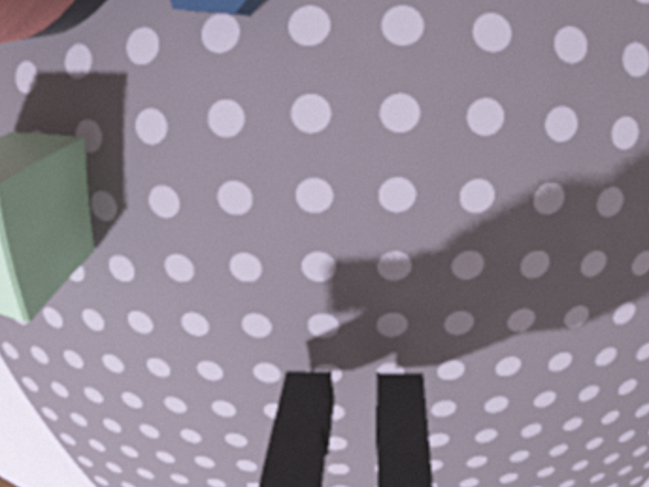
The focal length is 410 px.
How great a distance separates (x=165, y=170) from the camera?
110 millimetres

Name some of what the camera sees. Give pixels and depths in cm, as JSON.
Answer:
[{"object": "block", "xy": [12, 219], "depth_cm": 7.9}]

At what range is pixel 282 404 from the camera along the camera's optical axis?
0.114 m

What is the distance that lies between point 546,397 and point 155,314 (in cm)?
15.6

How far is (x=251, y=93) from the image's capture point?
98mm

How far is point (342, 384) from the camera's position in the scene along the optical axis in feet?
0.471

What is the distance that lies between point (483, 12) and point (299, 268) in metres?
0.087

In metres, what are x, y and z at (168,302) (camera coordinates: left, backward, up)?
(0.053, -0.131, -0.019)

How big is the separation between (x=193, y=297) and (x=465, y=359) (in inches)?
3.77

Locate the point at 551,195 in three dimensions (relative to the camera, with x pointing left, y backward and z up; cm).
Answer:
(-6.5, -10.4, 1.5)

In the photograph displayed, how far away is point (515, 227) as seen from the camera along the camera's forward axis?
0.360 ft

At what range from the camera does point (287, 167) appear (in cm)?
10.7

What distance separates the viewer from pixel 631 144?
0.307 feet

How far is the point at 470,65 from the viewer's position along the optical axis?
9.0 cm

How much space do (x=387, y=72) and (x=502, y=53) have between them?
0.030 meters
